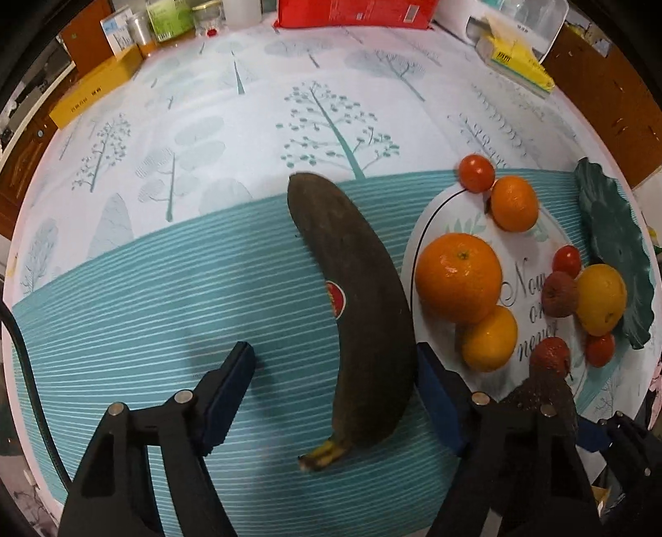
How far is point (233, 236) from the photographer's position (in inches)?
5.48

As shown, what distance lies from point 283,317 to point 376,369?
56 mm

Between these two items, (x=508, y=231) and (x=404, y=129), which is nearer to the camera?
(x=508, y=231)

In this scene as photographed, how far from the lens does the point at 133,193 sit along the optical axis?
0.147 metres

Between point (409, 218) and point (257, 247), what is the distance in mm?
91

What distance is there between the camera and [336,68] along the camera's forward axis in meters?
0.206

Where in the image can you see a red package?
[355, 11]

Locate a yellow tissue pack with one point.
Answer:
(517, 61)

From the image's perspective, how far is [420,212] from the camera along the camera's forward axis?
15.1cm

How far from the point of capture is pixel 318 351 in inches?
4.81

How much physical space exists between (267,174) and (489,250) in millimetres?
136

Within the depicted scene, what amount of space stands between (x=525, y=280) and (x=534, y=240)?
0.040 m

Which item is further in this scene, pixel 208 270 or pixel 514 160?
pixel 514 160

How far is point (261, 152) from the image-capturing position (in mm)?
160

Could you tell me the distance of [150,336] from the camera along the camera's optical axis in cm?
11.7

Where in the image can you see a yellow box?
[94, 92]

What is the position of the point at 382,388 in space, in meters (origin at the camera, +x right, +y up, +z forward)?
(0.020, -0.047, 0.092)

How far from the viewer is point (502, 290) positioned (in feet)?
0.453

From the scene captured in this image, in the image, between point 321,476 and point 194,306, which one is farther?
point 194,306

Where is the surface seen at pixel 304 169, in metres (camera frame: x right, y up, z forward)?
(-0.017, 0.064, 0.157)
